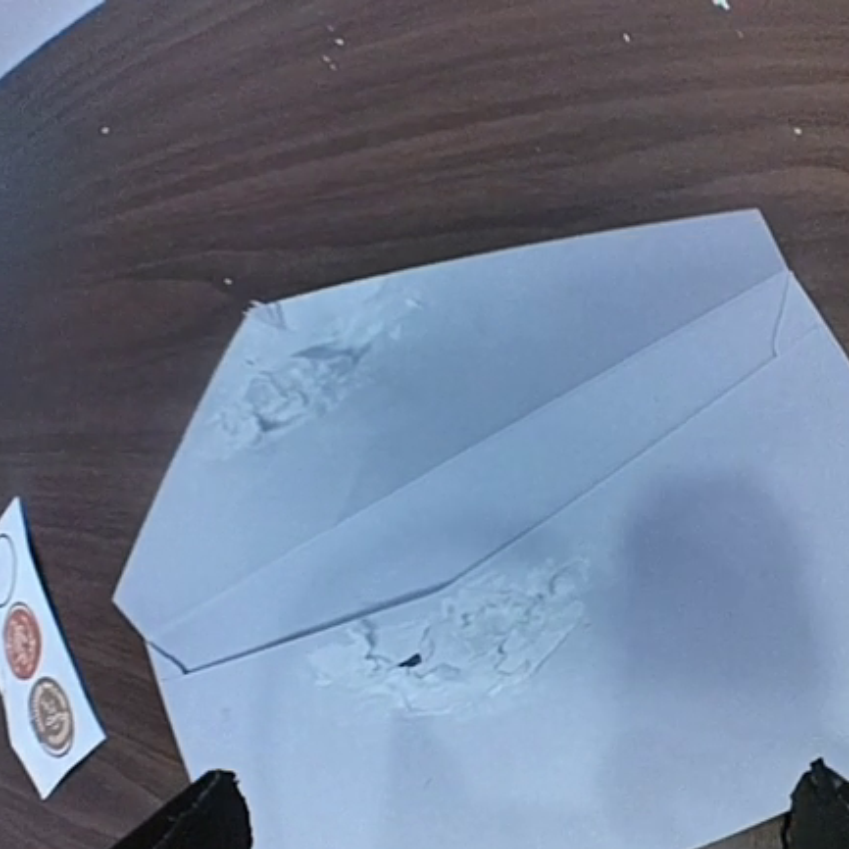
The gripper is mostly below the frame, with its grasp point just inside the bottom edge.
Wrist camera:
<question>sideways move needed to align with the round sticker @ (51, 706)? [cm] Format: JSON Positive means left.</question>
<answer>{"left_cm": 18.5}</answer>
<question>How deep is the envelope @ (540, 548) relative to the fingertips, in the gripper's pointing direction? [cm] Format: JSON</question>
<answer>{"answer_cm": 7.4}</answer>
<question>Can you tell how far the round sticker @ (51, 706) is from the camera? [cm] Format: JSON</question>
<answer>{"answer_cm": 21.2}</answer>
<question>In the left-right direction, how far is the envelope @ (540, 548) from the fingers? [cm] Format: JSON Positive means left.</question>
<answer>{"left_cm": -0.6}</answer>
